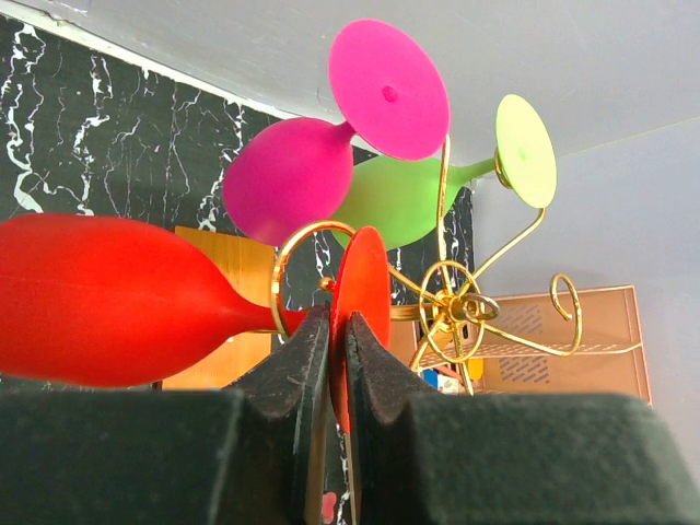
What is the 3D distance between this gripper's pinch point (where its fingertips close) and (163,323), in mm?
63

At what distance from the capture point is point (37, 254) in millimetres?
147

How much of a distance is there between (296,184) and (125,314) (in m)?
0.153

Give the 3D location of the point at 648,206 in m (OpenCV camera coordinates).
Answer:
(0.482, -0.093, 0.667)

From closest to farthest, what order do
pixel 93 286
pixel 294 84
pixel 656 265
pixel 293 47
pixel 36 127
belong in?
pixel 93 286 → pixel 36 127 → pixel 293 47 → pixel 294 84 → pixel 656 265

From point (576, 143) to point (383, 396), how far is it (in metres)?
0.803

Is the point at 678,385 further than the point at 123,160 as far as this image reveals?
Yes

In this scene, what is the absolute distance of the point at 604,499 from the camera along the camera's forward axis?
0.029 m

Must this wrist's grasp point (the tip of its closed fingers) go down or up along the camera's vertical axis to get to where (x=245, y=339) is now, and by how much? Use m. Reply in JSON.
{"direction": "down", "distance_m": 0.064}

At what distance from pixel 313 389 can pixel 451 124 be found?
2.229 ft

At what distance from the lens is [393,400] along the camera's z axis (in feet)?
0.237

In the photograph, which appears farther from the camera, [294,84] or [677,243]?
[677,243]

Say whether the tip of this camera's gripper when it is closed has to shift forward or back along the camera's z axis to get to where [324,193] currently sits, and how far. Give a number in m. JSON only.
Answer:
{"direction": "forward", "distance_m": 0.131}

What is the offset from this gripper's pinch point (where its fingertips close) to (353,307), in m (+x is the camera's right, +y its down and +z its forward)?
(0.006, -0.005, -0.007)

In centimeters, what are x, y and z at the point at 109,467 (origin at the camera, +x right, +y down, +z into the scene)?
(-1.6, 1.4, 3.0)

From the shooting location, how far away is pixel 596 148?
0.739m

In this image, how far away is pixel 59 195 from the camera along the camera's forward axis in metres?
0.399

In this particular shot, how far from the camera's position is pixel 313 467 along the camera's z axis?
7.7cm

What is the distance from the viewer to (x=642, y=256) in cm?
66.0

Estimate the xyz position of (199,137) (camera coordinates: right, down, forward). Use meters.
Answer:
(-0.167, -0.150, 0.499)

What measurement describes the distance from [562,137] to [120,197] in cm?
67.6

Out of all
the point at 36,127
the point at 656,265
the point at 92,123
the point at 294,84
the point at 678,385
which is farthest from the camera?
the point at 656,265

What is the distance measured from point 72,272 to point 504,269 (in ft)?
2.633

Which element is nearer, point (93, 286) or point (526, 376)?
point (93, 286)

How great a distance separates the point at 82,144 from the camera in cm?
41.8

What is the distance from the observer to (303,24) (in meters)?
0.458

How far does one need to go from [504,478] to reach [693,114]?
82.5 cm
